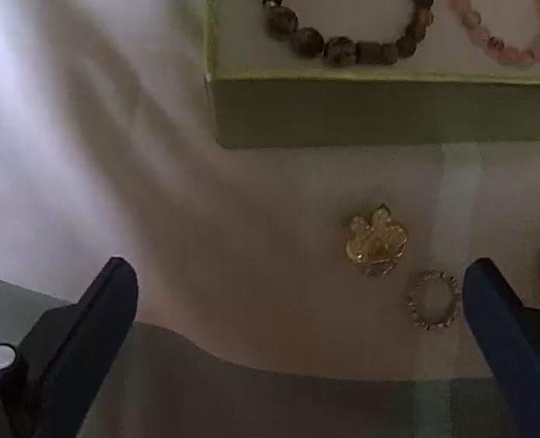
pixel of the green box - column 453, row 109
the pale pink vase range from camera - Pale pink vase not found.
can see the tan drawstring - No.
